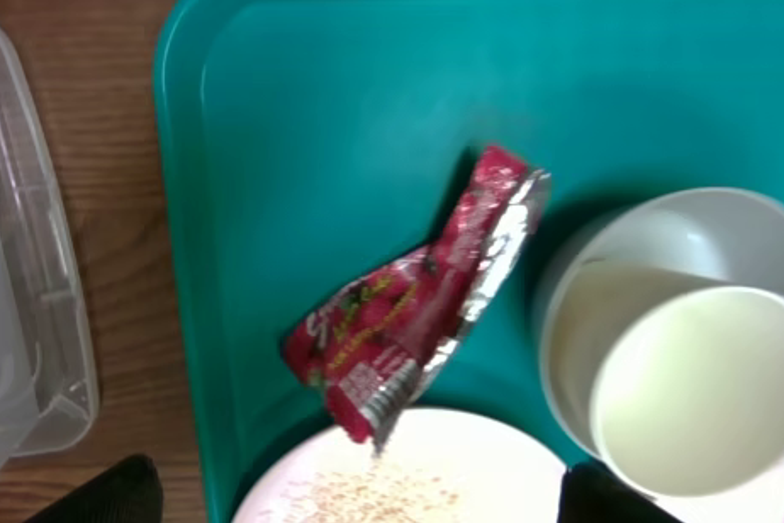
### Which direction, left or right in the image, do you nudge the cup to move it farther from the red wrapper?
right

### In a per-half count of items, which half's total, left or right, does the teal serving tray near column 660, row 87 add to?
right

### A guess about which side of the cup the red wrapper is on turned out correct. Which side was guessed, right or left?
left

### If the teal serving tray near column 660, row 87 were pushed sideways toward the image's nearest edge, would it go right or left?
right

